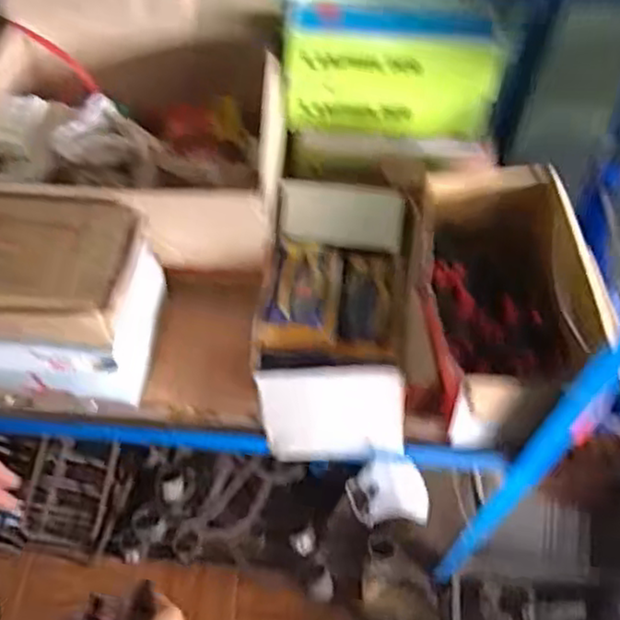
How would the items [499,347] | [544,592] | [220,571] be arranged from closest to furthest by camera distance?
1. [499,347]
2. [544,592]
3. [220,571]

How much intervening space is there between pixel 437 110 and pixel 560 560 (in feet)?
2.511

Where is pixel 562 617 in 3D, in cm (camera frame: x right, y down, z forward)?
(40.1, 48.8, 112.5)

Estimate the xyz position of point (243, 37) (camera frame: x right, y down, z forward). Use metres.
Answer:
(-0.081, -0.331, 0.853)

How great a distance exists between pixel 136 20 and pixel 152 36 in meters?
0.027

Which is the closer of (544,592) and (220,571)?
(544,592)

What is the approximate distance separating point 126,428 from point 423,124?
1.653 feet

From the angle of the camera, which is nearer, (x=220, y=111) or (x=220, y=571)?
(x=220, y=111)

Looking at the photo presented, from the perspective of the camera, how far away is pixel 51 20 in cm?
93.4

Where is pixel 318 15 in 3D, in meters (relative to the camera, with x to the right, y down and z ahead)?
(0.010, -0.342, 0.813)

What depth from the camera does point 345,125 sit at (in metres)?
0.888

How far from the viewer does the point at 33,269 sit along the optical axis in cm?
64.5

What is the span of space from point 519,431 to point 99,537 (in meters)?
0.781

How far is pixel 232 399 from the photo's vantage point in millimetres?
754

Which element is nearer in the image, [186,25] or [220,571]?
[186,25]

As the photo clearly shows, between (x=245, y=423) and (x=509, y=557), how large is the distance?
2.090ft

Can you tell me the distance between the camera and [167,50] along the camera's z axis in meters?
0.914

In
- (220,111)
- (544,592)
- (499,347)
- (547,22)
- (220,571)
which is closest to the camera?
(547,22)

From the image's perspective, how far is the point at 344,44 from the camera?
2.636ft

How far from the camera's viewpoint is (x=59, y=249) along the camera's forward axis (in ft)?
2.184

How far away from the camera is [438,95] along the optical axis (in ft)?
2.753

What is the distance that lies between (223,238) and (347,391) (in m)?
0.220

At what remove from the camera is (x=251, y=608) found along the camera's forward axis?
132.3cm
